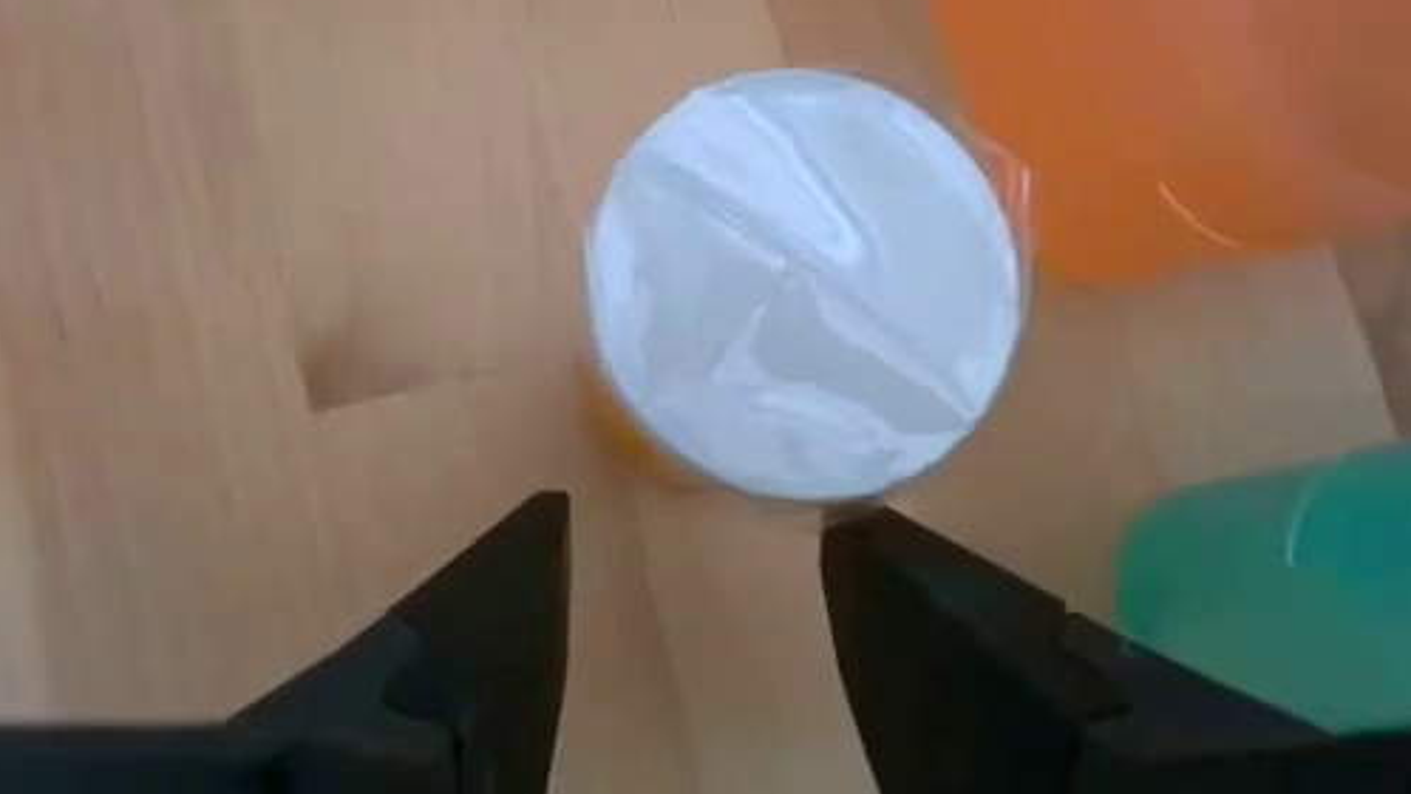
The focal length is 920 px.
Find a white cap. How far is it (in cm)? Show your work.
Position in the image: (803, 253)
Edge pixels: (648, 131), (958, 441)
Size in pixels = √((958 - 648)² + (441 - 131)²) = 438 px
Physical size ≈ 4.3 cm
Depth = focal length × physical size / size in pixels = 920 × 4.3 / 438 = 9.0 cm
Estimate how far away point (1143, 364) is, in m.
0.165
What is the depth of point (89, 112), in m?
0.149
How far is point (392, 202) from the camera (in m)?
0.153
